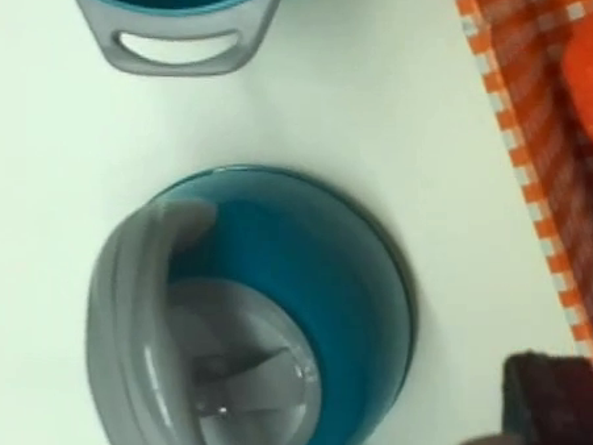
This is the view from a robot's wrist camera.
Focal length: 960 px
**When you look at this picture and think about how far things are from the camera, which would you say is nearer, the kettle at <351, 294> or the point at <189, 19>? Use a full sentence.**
Of the kettle at <351, 294> and the point at <189, 19>, nearest the camera position is the point at <189, 19>.

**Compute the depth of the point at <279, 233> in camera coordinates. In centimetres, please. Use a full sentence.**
The distance from the camera to the point at <279, 233> comes out to 32.9 centimetres.

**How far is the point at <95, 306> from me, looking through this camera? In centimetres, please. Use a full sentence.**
From the lens, the point at <95, 306> is about 27.8 centimetres away.

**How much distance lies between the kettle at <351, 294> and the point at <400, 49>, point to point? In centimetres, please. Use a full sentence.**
The distance from the kettle at <351, 294> to the point at <400, 49> is 9.2 centimetres.

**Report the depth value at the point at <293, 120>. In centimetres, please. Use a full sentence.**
The depth of the point at <293, 120> is 36.6 centimetres.

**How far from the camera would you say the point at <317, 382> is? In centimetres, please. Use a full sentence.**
The camera is separated from the point at <317, 382> by 30.9 centimetres.

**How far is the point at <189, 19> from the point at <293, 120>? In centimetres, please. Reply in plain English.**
Straight-line distance, the point at <189, 19> to the point at <293, 120>: 8.8 centimetres.

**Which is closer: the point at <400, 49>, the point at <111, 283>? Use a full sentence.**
Between the point at <111, 283> and the point at <400, 49>, the nearer to the camera turns out to be the point at <111, 283>.

